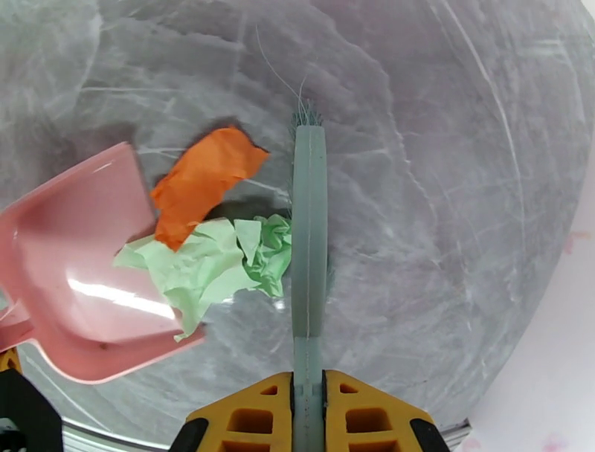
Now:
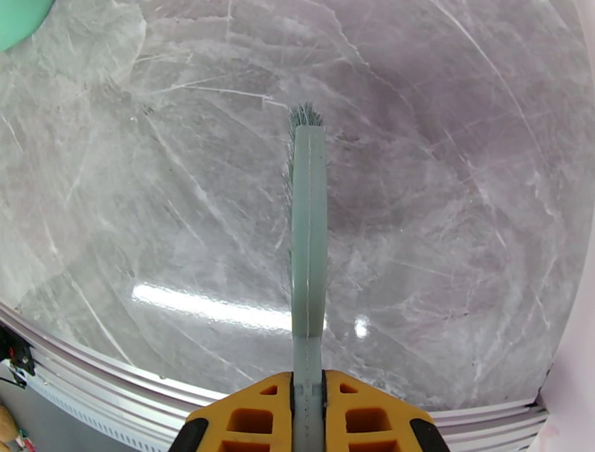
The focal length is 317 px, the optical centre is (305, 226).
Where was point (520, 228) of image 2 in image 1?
[486, 315]
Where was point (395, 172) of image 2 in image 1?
[402, 284]
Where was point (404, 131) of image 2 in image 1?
[421, 244]
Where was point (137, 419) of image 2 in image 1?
out of view
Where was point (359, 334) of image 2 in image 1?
hidden
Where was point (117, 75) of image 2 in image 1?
[54, 107]
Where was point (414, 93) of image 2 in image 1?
[443, 201]
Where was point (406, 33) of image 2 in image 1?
[456, 124]
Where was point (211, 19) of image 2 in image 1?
[210, 41]
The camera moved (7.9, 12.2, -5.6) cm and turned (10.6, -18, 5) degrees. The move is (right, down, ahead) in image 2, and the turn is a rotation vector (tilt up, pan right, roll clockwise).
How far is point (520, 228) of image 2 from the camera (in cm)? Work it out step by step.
In image 1: (486, 315)
Lens distortion: too large to triangulate
Depth ≈ 25.3 cm
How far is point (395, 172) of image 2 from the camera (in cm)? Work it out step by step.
In image 1: (402, 284)
Lens distortion: small
Corrected for the turn = (402, 284) rotated by (-10.6, 18, -5) degrees = (547, 348)
Disparity in y = 348 - 172 = 176 px
Pixels from centre = 348 - 226 = 122 px
Depth = (focal length × move down - pixels from centre × move ahead) / disparity = (317 × 12.2 - 122 × (-5.6)) / 176 = (3867.4 - (-683.2)) / 176 = 4550.6 / 176 = 25.9 cm
